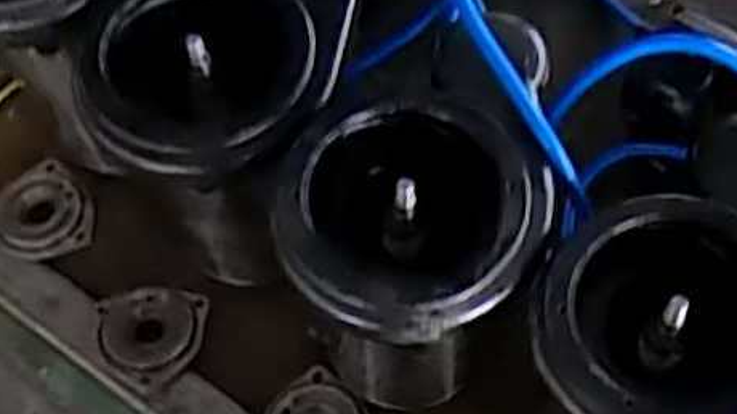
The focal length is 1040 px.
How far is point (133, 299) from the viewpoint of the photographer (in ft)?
2.065

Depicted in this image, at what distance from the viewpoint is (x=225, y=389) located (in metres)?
0.616

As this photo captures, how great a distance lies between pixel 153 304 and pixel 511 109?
274 millimetres

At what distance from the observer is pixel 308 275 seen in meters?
0.449

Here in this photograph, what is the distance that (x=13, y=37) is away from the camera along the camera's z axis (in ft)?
1.744

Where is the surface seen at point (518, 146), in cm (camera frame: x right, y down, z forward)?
(6.7, -2.7, 46.3)

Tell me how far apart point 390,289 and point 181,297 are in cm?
23.6

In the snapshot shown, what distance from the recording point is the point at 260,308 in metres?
0.638

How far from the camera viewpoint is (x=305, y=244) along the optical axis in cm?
45.1

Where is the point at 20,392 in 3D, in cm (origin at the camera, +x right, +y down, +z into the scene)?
(-20.2, 10.8, 61.5)

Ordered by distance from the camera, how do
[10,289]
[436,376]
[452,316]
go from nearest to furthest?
[452,316]
[436,376]
[10,289]

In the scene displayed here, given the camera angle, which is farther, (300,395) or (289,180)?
(300,395)

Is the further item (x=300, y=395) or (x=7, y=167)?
(x=7, y=167)

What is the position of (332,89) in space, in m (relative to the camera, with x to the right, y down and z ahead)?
(-0.017, -0.057, 0.504)

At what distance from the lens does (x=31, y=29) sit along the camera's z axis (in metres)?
0.533

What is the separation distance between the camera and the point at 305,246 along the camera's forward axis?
0.451 m

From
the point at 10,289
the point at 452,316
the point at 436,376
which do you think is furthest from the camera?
the point at 10,289

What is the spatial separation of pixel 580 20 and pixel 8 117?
397 mm

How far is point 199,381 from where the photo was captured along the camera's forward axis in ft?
2.024

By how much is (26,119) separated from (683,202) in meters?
0.459

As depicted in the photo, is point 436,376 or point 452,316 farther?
point 436,376

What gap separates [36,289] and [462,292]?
12.65 inches

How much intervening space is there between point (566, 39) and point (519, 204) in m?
0.309
